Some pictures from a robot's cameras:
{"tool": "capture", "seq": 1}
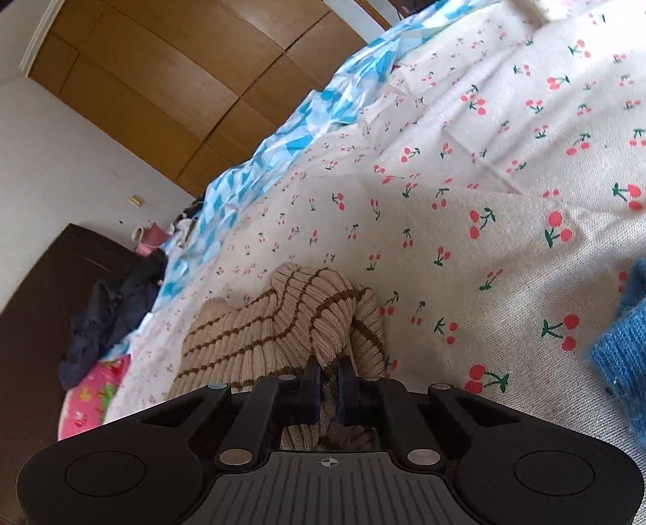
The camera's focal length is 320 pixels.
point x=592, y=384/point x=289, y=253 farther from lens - Point x=289, y=253.
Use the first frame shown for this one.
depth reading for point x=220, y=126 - 200.8 cm.
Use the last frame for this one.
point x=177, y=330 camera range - 51.8 cm.
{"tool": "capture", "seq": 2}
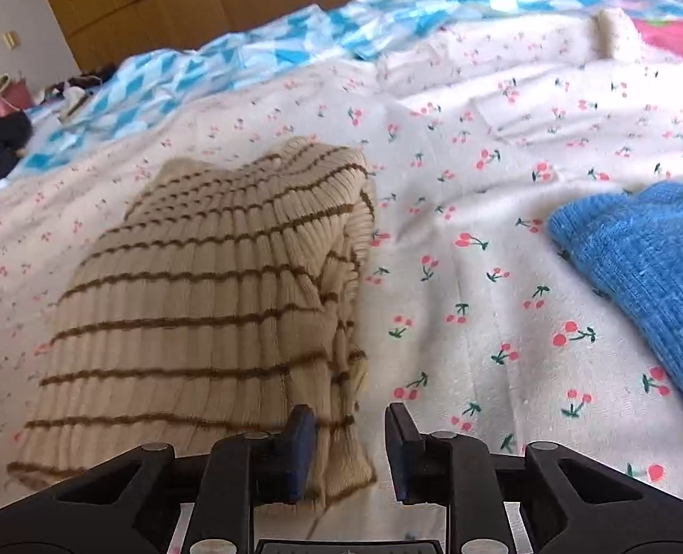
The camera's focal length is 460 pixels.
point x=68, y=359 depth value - 21.5 cm.
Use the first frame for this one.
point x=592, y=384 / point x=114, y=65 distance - 263.2 cm.
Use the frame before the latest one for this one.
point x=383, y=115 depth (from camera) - 35.8 cm.
